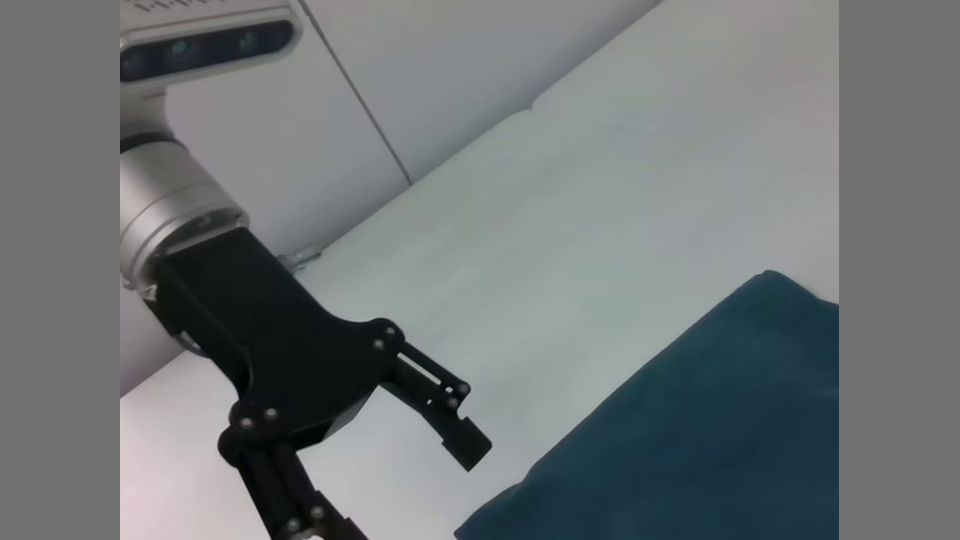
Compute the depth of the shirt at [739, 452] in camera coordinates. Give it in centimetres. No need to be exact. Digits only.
38

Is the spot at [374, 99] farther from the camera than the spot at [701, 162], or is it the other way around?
spot at [374, 99]

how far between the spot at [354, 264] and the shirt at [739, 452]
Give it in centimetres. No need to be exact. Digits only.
47

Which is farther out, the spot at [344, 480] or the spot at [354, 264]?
spot at [354, 264]

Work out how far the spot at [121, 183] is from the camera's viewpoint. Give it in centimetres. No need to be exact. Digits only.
30

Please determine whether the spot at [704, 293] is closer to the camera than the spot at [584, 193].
yes

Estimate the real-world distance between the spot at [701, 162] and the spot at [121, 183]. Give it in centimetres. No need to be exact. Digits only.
44

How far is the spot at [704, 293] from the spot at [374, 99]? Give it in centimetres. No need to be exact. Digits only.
48

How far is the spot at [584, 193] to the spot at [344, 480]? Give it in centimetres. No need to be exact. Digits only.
31

